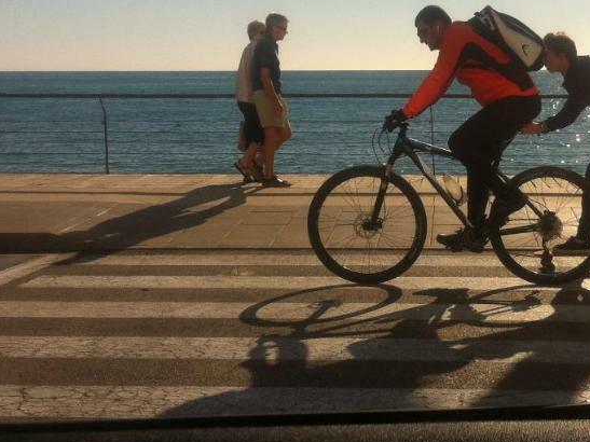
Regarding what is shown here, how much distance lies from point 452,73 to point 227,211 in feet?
13.5

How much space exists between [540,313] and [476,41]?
5.67 ft

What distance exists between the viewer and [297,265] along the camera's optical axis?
8.04m

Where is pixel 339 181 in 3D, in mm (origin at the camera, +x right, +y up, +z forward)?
(284, 253, 7146)

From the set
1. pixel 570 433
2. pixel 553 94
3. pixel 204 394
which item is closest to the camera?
pixel 570 433

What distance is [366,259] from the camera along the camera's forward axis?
7.24 metres

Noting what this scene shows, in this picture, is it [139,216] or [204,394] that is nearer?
[204,394]

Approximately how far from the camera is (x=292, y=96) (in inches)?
581

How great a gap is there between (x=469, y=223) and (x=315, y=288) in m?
1.07

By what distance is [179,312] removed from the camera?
6515mm

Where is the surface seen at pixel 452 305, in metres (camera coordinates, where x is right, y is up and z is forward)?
(0.93, -0.50, 6.61)

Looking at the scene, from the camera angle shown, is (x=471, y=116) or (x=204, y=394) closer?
(x=204, y=394)

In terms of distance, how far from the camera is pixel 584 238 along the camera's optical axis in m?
7.00

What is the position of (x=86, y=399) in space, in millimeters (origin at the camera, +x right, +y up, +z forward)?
(-839, -719, 4716)

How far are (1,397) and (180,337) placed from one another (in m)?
1.21

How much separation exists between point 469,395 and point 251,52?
26.7ft

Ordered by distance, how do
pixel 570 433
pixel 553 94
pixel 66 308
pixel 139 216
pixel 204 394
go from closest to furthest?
1. pixel 570 433
2. pixel 204 394
3. pixel 66 308
4. pixel 139 216
5. pixel 553 94

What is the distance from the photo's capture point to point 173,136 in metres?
73.8

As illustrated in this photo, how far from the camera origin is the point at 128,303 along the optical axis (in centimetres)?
680

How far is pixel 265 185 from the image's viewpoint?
12356 millimetres

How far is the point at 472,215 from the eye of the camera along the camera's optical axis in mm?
7079

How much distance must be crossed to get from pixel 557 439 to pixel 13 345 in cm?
441
